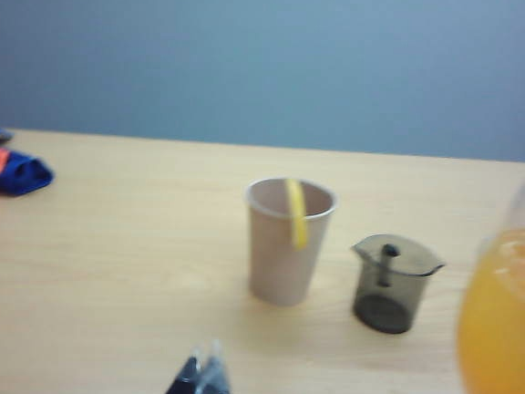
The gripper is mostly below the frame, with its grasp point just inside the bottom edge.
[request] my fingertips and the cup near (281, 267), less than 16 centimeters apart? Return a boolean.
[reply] false
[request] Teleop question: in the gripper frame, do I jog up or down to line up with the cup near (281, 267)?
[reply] down
